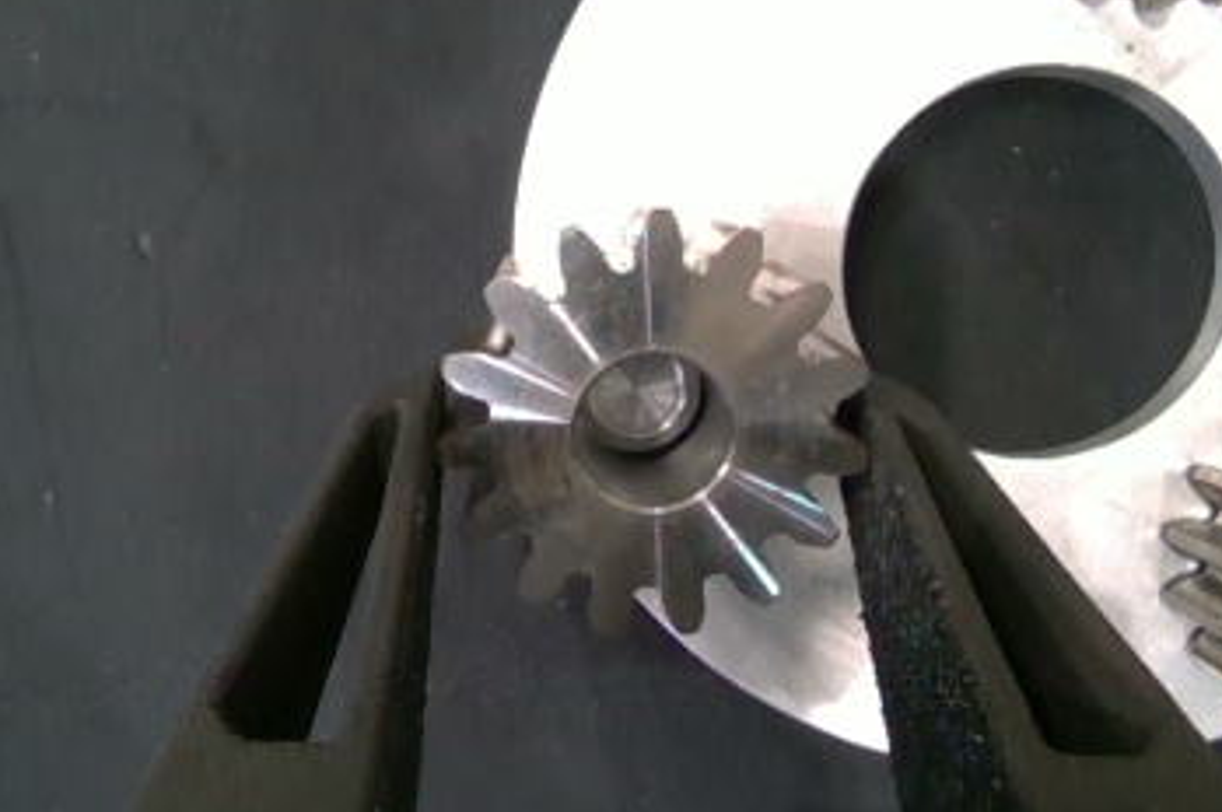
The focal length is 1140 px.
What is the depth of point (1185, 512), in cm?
15.0
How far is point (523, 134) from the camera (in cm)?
15.6
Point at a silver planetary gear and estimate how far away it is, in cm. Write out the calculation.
Position in the image: (656, 439)
Edge pixels: (473, 492), (839, 350)
Size in pixels = sqrt((839 - 473)^2 + (492 - 350)^2) = 393 px
True size ≈ 3.8 cm
Distance = focal length * true size / size in pixels = 1140 * 3.8 / 393 = 11.0 cm
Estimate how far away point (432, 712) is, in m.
0.169
